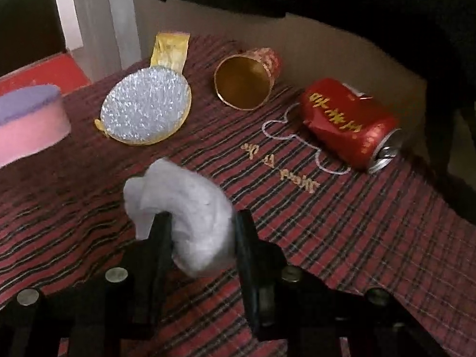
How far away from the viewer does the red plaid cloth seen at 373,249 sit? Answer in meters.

about 0.187m

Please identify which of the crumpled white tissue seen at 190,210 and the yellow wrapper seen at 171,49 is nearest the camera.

the crumpled white tissue

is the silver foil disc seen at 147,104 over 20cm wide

no

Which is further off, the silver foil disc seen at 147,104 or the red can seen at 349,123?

the silver foil disc

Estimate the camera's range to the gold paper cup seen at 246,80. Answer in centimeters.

about 32.8cm

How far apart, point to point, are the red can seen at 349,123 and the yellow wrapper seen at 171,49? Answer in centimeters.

about 23.3cm

